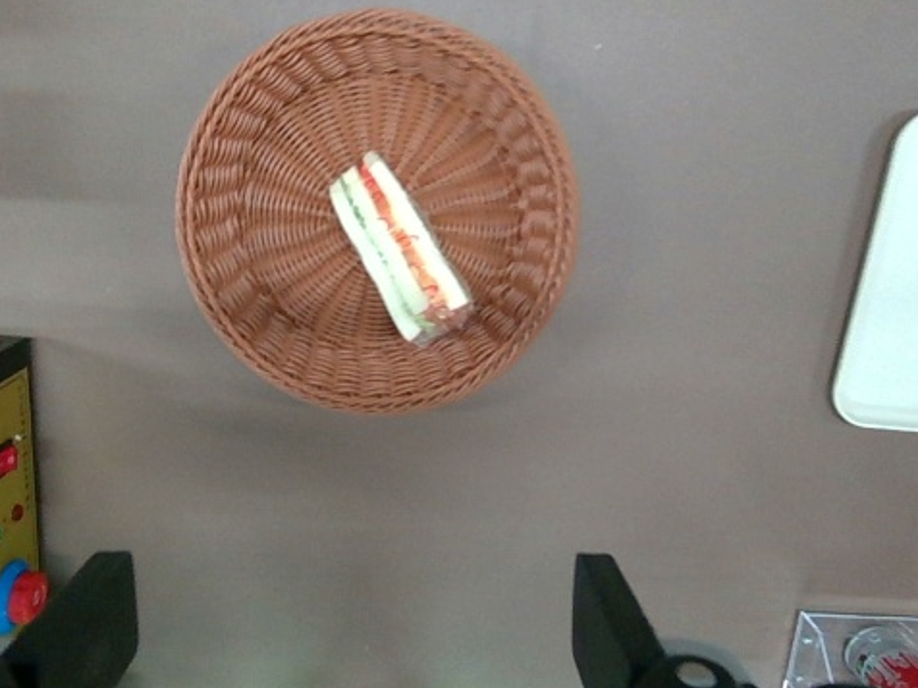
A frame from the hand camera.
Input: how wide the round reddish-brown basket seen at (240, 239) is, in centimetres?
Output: Roughly 29.1 centimetres
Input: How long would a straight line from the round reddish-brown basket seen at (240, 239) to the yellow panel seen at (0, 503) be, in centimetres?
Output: Roughly 27.6 centimetres
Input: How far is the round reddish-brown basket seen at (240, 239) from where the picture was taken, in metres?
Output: Roughly 0.587 metres
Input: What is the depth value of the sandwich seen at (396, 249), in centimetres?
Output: Roughly 51.6 centimetres
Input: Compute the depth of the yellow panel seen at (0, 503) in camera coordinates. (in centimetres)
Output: Roughly 57.7 centimetres
